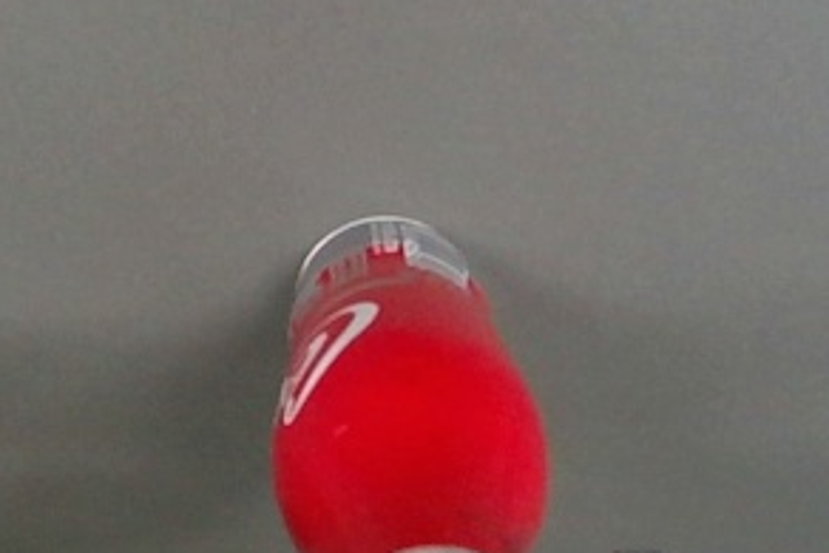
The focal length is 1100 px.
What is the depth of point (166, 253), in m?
0.30
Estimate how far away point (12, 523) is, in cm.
31.5
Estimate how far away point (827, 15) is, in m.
0.30
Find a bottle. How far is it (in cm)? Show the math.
Location: (415, 483)
Edges: (286, 524), (544, 516)
Size in pixels = √((544 − 286)² + (524 − 516)²) = 258 px
Actual size ≈ 4.2 cm
Depth = focal length × actual size / size in pixels = 1100 × 4.2 / 258 = 17.9 cm
